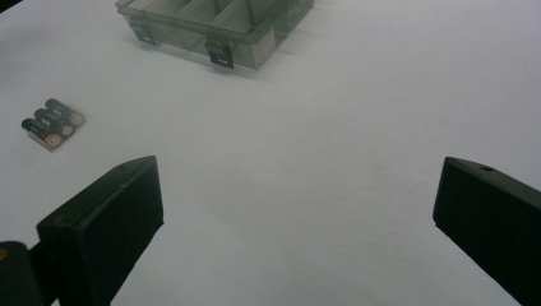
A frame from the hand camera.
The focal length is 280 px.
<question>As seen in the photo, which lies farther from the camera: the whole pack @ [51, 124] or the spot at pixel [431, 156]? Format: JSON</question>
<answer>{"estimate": "whole pack @ [51, 124]"}</answer>
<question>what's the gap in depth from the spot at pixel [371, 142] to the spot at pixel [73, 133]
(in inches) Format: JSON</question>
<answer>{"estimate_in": 2}</answer>
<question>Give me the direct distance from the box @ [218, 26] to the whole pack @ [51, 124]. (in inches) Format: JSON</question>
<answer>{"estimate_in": 7}</answer>
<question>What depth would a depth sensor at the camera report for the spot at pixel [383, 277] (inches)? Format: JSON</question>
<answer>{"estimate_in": 6}</answer>
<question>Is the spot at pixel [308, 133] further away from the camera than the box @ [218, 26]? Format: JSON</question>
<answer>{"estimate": false}</answer>
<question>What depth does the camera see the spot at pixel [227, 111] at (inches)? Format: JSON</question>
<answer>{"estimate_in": 10}</answer>
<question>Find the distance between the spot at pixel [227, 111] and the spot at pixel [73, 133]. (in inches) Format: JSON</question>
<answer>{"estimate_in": 6}</answer>
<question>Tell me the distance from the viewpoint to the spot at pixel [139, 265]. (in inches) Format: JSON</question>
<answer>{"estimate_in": 7}</answer>
